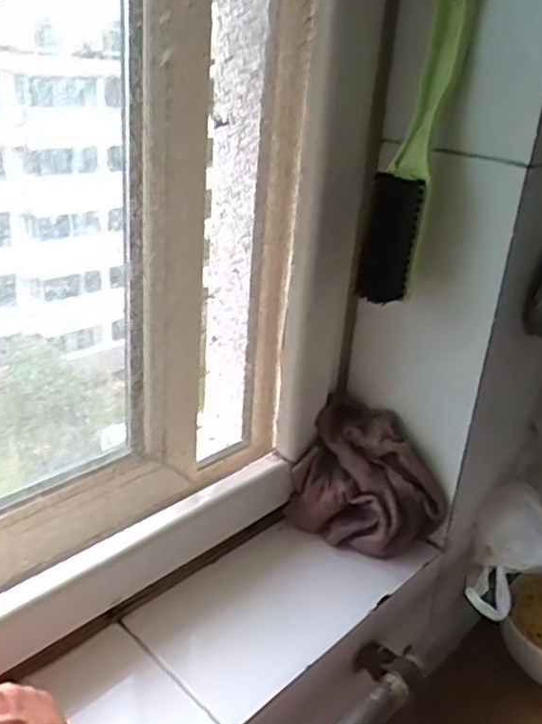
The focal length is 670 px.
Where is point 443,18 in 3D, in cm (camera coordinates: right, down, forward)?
(11.6, -23.1, 44.1)

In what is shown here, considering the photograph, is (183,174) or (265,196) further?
(265,196)

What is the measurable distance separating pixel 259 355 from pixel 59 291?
20.0cm

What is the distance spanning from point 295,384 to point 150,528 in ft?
0.589

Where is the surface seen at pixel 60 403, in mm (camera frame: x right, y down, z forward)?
(-151, 30, 485)

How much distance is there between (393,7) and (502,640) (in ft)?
1.787

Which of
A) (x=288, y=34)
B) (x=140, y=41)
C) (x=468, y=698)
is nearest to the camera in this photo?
(x=140, y=41)

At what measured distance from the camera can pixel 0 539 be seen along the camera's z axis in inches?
16.34

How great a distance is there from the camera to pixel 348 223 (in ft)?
1.742

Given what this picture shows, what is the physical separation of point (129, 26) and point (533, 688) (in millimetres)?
629

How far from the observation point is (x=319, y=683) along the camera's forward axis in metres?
0.531

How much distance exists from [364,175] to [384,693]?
0.383 metres

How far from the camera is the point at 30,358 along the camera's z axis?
1.512 feet

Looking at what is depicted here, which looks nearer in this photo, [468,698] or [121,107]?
[121,107]

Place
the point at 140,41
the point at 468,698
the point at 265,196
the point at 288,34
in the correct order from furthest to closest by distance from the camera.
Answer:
the point at 468,698
the point at 265,196
the point at 288,34
the point at 140,41

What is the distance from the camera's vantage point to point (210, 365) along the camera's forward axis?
742mm

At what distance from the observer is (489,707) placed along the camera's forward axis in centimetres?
61.0

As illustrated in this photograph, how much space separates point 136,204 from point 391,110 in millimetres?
199

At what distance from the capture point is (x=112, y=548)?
0.581 meters

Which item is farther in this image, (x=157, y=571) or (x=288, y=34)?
(x=157, y=571)

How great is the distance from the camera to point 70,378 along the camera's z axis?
486 millimetres

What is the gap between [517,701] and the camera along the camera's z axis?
60.7 centimetres

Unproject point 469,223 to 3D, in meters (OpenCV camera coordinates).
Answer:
(0.137, -0.096, 0.458)
